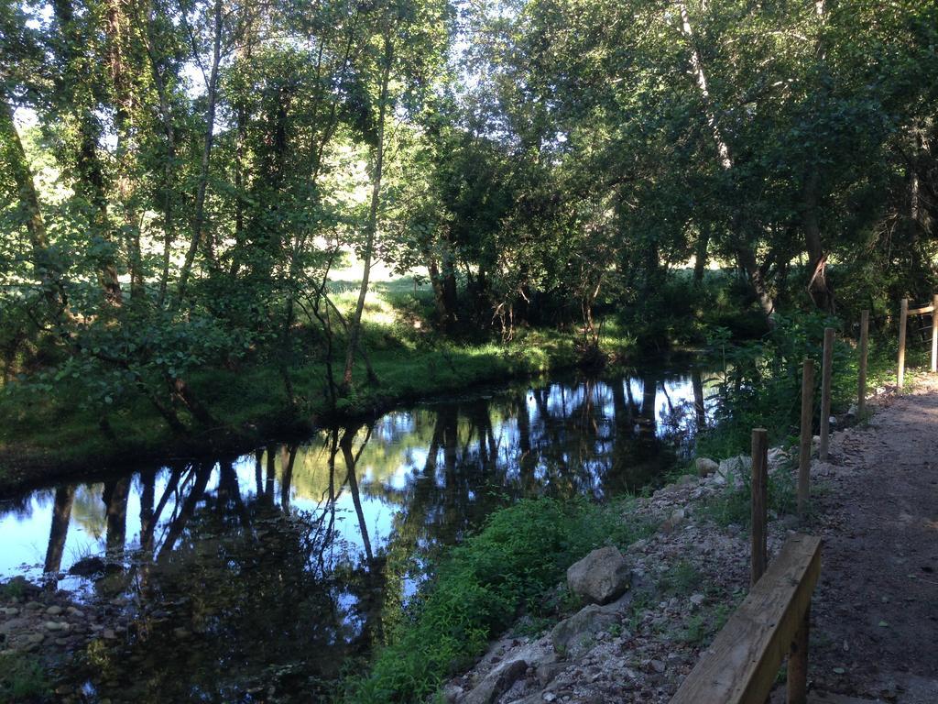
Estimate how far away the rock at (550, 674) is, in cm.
538.7
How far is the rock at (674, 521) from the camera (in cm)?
793.4
